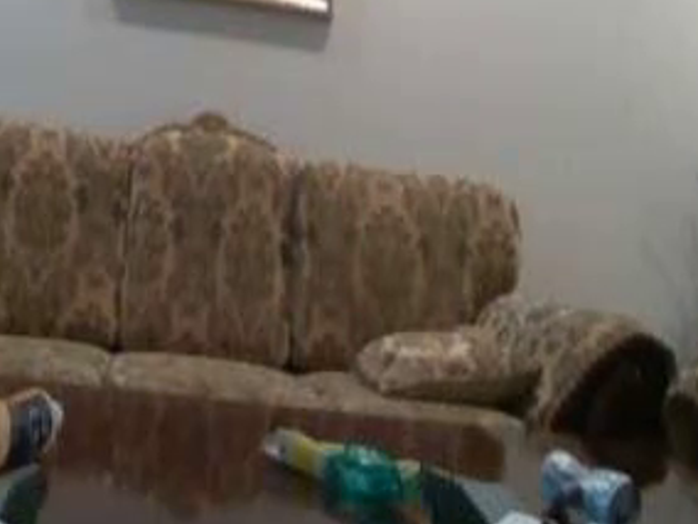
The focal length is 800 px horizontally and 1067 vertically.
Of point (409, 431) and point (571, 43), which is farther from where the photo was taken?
point (571, 43)

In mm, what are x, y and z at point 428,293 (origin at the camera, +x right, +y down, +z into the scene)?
(235, 75, 2620)

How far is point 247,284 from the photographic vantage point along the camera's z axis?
251.5 centimetres

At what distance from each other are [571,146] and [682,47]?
0.524 meters

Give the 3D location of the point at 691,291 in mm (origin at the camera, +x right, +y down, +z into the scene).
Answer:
(1266, 81, 3331)

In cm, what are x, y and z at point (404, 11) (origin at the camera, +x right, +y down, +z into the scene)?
(18.7, -68.9, 300.0)

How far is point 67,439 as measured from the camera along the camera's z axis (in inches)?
41.72

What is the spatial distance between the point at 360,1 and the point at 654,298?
1.403 meters

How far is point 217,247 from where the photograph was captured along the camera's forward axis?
251.4 cm

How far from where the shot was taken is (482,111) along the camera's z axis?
10.138ft

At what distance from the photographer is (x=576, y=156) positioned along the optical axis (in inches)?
125.62

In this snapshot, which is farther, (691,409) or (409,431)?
(691,409)

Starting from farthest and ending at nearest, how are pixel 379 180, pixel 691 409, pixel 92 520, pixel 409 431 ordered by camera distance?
1. pixel 379 180
2. pixel 691 409
3. pixel 409 431
4. pixel 92 520

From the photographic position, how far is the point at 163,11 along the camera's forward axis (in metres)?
2.782

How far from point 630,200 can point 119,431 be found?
8.368 ft

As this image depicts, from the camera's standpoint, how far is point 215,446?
3.734 feet

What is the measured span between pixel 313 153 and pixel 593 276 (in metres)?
1.118

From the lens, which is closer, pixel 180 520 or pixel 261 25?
pixel 180 520

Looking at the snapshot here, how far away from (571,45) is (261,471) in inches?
96.19

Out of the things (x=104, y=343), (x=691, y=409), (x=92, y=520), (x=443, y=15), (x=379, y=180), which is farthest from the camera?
(x=443, y=15)

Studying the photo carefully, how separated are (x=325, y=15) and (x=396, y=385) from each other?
123.7 cm

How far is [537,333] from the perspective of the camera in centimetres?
229.2

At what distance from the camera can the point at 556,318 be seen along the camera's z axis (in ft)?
7.469
